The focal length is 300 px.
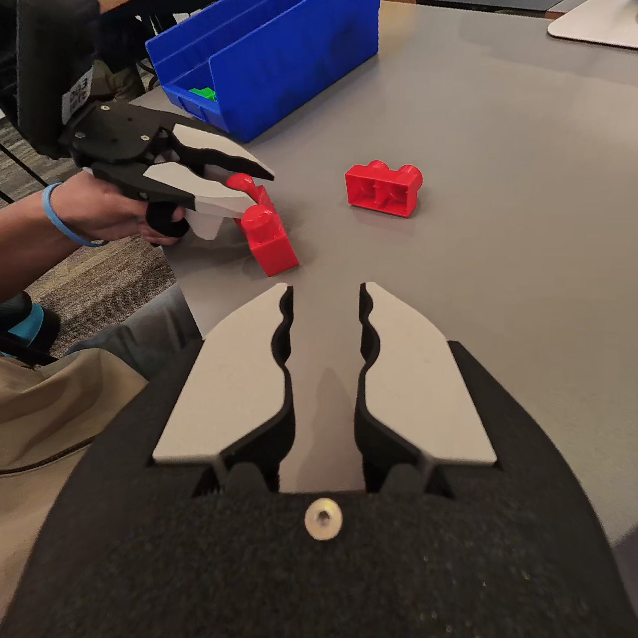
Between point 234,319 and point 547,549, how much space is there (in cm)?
9.2

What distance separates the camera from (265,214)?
0.777 ft

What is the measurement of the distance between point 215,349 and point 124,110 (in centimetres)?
27.7

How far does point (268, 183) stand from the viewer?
357 millimetres

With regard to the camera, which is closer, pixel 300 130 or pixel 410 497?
pixel 410 497

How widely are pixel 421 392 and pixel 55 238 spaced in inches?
14.85

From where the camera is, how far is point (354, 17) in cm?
40.0

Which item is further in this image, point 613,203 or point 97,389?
point 97,389

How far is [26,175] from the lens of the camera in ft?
8.686

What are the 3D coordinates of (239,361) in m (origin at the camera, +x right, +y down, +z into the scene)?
(-0.022, 0.012, 0.086)

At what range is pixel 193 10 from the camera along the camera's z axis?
2.095 ft

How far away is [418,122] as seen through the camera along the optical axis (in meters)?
0.342

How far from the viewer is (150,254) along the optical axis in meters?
1.613

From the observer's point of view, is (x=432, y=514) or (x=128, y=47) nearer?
(x=432, y=514)

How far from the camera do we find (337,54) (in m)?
0.419

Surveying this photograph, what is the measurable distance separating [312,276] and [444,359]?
193mm

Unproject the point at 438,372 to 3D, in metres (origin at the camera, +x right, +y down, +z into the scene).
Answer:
(0.032, 0.014, 0.082)

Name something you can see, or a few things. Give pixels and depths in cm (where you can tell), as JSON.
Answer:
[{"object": "blue bin", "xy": [279, 44], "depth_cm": 36.1}, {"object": "green block", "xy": [202, 94]}, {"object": "white mat", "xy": [624, 22], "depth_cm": 33.0}, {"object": "two-stud block", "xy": [384, 189], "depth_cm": 27.2}]
